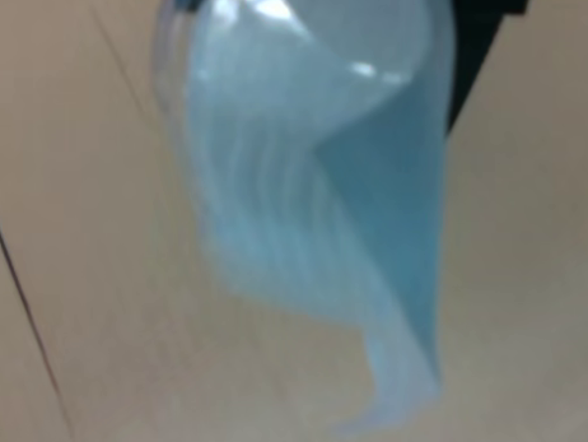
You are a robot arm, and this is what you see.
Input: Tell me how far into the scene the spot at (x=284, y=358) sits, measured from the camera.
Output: Depth: 28.0 centimetres.
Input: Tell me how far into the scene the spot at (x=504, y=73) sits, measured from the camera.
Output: Depth: 30.5 centimetres.
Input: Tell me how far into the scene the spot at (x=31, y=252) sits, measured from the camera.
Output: Depth: 31.1 centimetres.
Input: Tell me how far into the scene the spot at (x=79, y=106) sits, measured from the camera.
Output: Depth: 33.1 centimetres.
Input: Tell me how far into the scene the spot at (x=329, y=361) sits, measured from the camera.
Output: Depth: 27.7 centimetres.
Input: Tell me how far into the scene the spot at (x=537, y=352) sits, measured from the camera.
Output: Depth: 26.7 centimetres.
